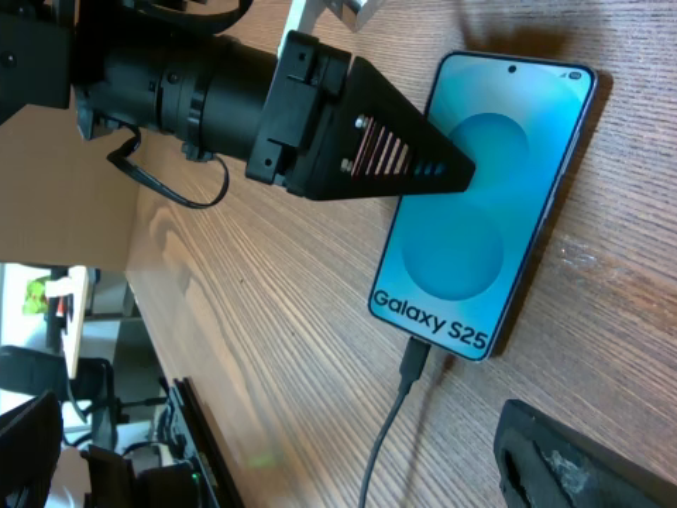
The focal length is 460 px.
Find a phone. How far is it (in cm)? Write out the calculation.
Pixel: (507, 103)
Edge pixels: (426, 339), (523, 58)
Size in pixels = √((523 − 426)² + (339 − 58)²) = 297 px
True size ≈ 14.1 cm
Distance from the camera = focal length × true size / size in pixels = 460 × 14.1 / 297 = 21.8 cm
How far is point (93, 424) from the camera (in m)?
2.505
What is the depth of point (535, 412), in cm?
8.4
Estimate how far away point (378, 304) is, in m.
0.257
